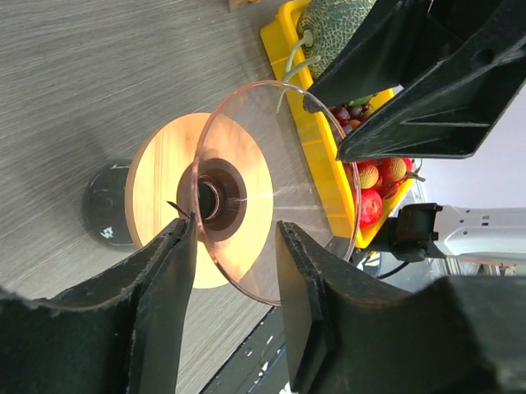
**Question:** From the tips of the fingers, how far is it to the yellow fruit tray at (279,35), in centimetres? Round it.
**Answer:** 38 cm

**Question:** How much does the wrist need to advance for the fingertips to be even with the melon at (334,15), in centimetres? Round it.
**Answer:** 33 cm

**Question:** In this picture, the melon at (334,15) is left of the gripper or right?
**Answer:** right

